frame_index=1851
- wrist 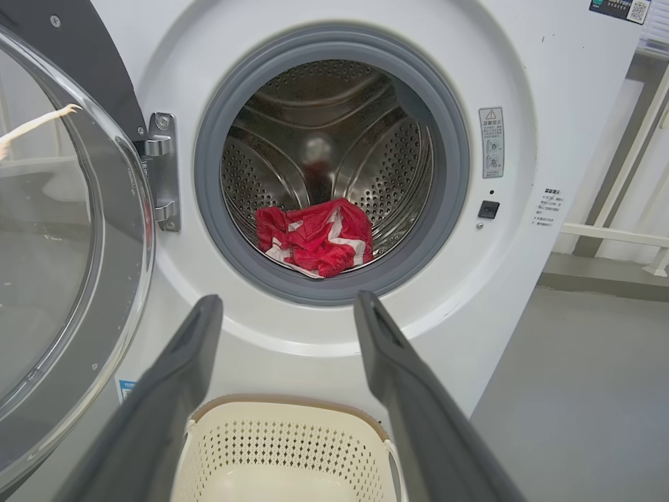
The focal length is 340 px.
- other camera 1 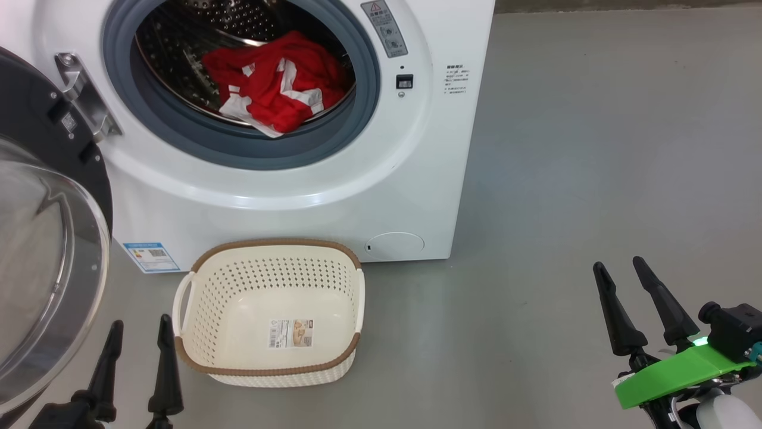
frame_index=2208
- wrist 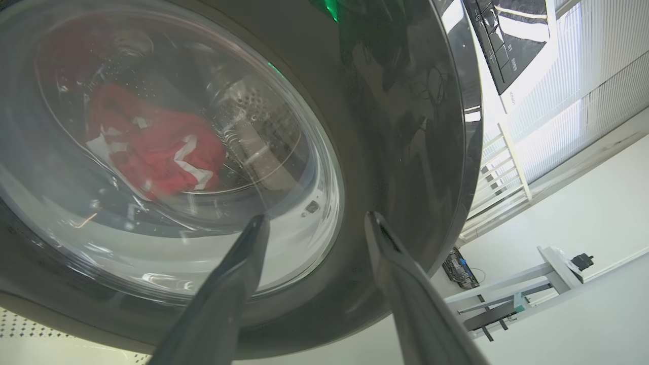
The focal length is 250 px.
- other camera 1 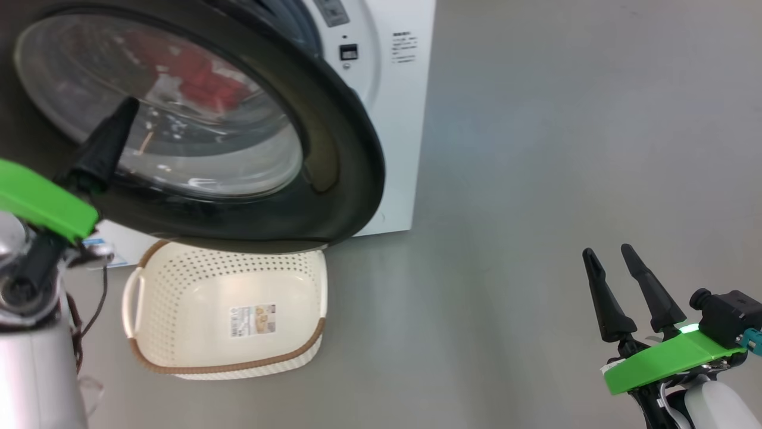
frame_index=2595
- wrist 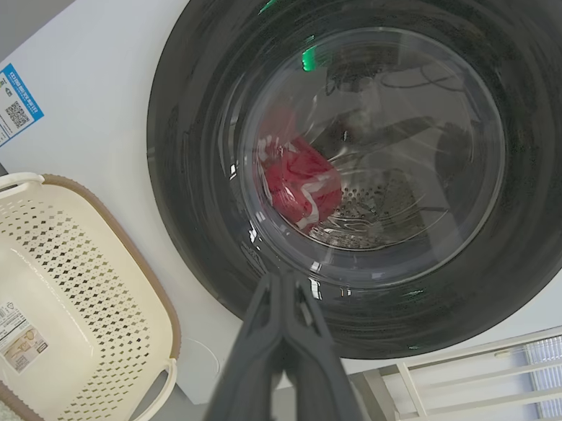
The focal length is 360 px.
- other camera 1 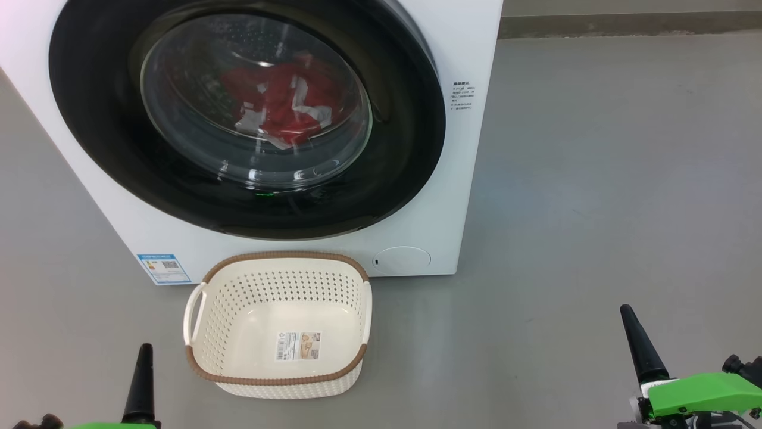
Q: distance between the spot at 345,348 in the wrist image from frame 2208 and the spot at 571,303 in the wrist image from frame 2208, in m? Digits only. 1.025
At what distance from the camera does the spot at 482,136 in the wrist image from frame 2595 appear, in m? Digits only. 0.349
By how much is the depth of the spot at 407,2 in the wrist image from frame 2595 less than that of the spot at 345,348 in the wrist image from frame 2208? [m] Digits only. 0.549
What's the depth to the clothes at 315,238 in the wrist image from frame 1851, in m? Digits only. 0.526
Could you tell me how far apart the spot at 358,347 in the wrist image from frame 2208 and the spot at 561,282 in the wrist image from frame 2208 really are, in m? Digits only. 1.140
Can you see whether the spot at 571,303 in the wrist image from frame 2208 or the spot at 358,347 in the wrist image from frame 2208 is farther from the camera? spot at 571,303 in the wrist image from frame 2208
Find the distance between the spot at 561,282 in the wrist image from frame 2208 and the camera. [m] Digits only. 1.198
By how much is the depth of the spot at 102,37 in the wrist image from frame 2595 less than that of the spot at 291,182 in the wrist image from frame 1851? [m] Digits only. 0.314
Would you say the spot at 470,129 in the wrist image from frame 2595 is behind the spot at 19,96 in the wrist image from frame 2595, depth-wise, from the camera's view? No.
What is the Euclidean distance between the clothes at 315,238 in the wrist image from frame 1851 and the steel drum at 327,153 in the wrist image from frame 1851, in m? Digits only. 0.223
